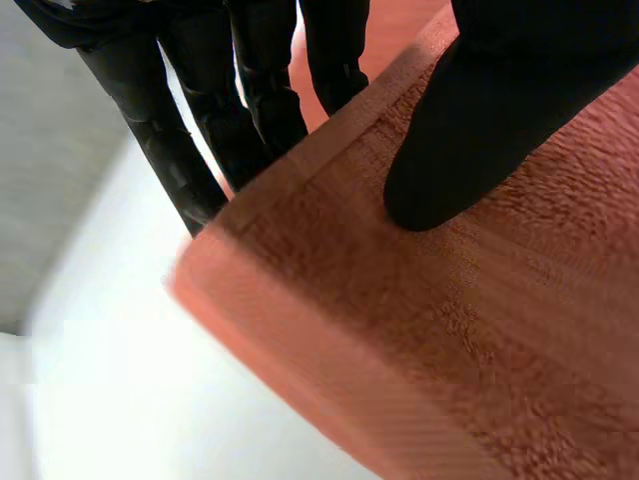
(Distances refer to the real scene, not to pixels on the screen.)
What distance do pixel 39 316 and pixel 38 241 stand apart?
110 mm

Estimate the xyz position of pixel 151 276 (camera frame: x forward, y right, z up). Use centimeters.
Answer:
(32.5, -14.1, -2.7)

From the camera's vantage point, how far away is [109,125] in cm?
56.4

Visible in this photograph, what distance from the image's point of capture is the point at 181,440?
223 millimetres

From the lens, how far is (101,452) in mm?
265

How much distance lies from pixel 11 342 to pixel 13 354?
38 millimetres

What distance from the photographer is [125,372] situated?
288 millimetres

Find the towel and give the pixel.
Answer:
(498, 339)

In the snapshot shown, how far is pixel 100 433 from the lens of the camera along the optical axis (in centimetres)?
27.5

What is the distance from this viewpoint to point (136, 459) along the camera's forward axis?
238 mm

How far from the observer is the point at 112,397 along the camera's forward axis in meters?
0.285

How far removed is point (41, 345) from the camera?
44.4 cm

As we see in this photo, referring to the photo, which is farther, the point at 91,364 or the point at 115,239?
the point at 115,239

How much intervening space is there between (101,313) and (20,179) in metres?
0.288

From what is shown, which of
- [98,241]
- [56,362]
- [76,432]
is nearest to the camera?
[76,432]

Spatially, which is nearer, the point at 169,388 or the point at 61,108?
the point at 169,388

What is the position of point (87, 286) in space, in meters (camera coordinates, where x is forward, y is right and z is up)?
(0.421, -0.252, -0.047)

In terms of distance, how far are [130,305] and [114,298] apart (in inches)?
1.63
